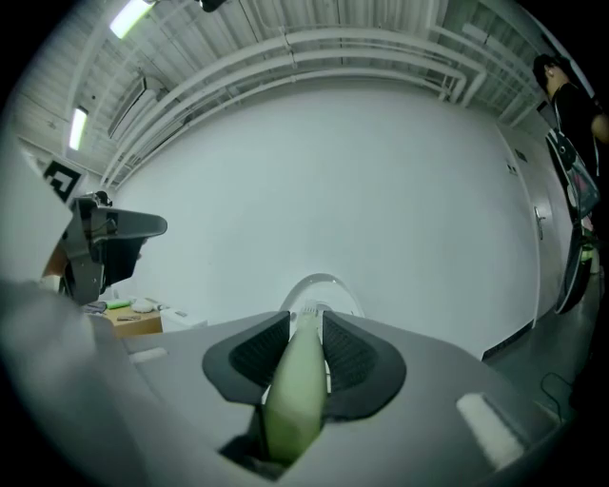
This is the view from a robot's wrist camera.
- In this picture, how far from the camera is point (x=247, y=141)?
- Point (x=247, y=141) sits about 36.6 inches away.
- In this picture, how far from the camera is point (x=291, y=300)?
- Point (x=291, y=300) sits about 23.7 inches away.
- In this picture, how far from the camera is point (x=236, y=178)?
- Point (x=236, y=178) sits about 34.6 inches away.
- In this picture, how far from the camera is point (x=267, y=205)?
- Point (x=267, y=205) sits about 31.3 inches away.
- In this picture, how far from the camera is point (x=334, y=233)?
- Point (x=334, y=233) sits about 27.7 inches away.
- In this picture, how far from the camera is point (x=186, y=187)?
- Point (x=186, y=187) sits about 38.8 inches away.
